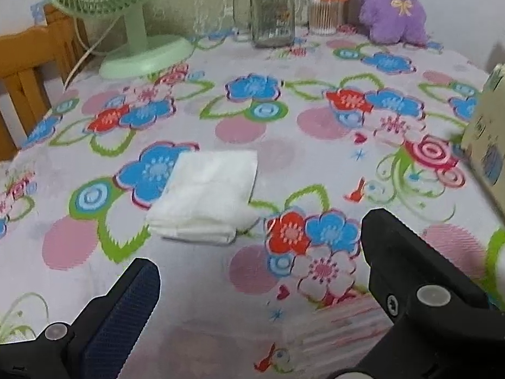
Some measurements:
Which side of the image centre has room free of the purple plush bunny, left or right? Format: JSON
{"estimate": "left"}

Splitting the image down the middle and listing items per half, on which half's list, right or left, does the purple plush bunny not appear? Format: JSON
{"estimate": "left"}

